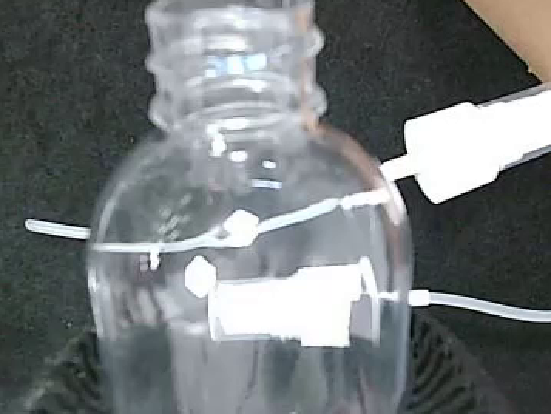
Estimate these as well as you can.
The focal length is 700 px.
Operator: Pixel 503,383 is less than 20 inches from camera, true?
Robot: Yes
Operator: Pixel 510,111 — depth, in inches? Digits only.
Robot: 7.1
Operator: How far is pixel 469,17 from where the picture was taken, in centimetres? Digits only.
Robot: 19.3
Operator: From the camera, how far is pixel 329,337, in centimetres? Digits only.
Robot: 9.9
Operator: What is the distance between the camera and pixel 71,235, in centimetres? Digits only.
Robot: 19.4
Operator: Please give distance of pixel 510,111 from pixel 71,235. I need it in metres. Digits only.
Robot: 0.121
